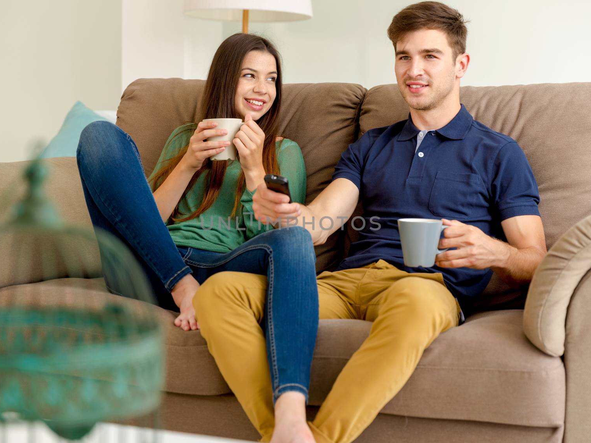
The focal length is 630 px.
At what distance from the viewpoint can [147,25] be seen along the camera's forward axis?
3.05 metres

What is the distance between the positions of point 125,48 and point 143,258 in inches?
75.1

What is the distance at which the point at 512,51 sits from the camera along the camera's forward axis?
2.88 meters

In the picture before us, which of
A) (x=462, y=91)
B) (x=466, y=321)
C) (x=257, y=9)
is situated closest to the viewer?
(x=466, y=321)

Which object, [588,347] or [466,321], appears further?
[466,321]

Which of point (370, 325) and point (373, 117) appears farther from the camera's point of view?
point (373, 117)

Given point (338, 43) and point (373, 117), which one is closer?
point (373, 117)

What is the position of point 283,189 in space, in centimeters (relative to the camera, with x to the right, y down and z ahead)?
(-3, -7, 133)

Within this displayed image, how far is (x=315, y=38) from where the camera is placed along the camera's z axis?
321 cm

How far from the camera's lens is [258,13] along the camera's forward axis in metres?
2.99

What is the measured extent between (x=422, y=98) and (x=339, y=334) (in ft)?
2.35

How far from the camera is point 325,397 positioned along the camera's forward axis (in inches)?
51.5

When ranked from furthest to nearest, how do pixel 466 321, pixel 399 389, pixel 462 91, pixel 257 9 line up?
pixel 257 9, pixel 462 91, pixel 466 321, pixel 399 389

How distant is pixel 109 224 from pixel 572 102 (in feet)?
4.12

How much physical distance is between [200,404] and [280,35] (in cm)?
232

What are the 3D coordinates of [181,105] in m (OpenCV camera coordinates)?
(-0.37, -0.38, 2.07)

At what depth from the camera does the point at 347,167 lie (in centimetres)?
177

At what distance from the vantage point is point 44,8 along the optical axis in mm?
3582

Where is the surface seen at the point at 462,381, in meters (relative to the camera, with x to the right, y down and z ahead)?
(0.33, 0.31, 1.24)

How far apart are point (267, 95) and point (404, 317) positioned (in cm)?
88

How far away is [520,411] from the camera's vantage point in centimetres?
122

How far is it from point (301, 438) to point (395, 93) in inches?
45.4

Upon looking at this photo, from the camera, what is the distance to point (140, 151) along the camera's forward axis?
81.1 inches
